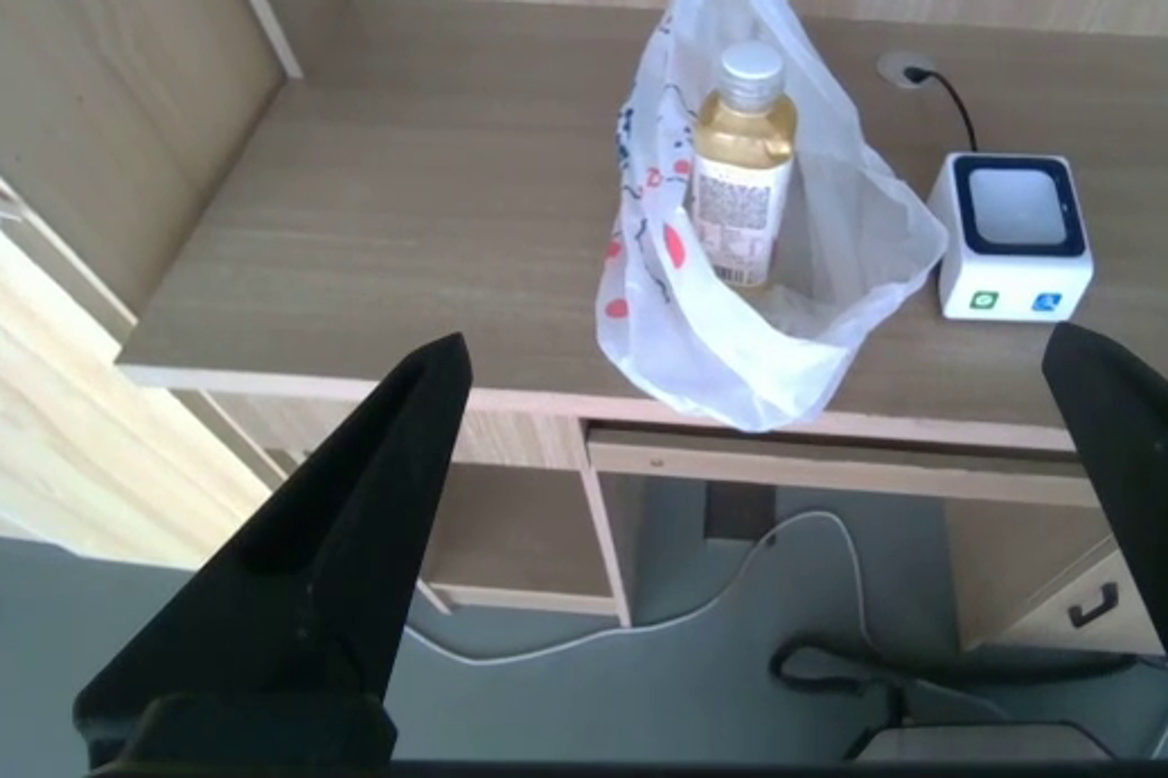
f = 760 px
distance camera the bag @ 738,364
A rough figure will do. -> 17 inches
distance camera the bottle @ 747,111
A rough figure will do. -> 16 inches
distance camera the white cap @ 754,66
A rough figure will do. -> 16 inches
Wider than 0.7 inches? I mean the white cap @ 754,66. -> yes
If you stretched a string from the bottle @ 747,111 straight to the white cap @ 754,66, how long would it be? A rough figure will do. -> 1 inch
